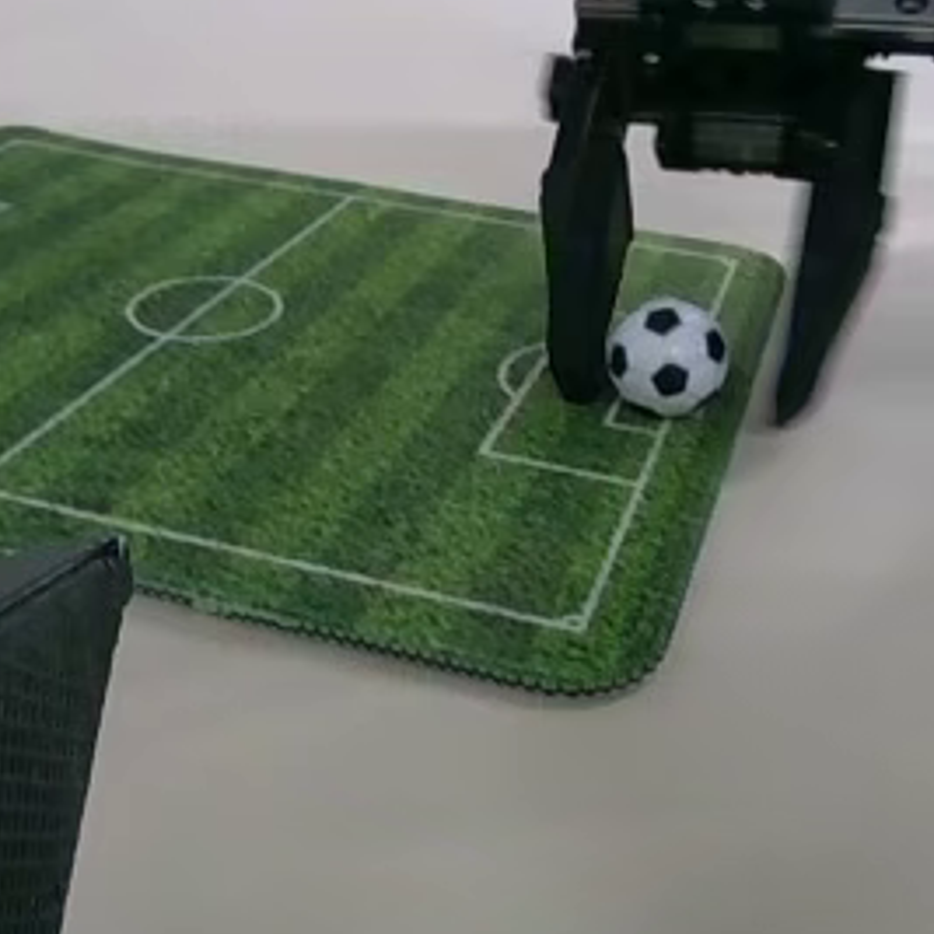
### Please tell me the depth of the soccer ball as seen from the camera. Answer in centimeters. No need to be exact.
It's 27 centimeters away.

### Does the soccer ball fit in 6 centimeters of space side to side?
yep

